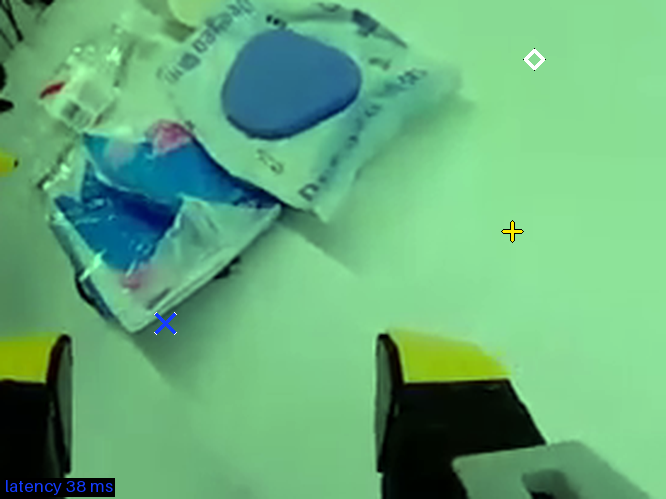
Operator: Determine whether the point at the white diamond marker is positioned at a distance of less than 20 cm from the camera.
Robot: no
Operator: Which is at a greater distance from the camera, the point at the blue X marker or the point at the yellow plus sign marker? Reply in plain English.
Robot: Between the point at the blue X marker and the point at the yellow plus sign marker, the object deeper in the scene is the point at the blue X marker.
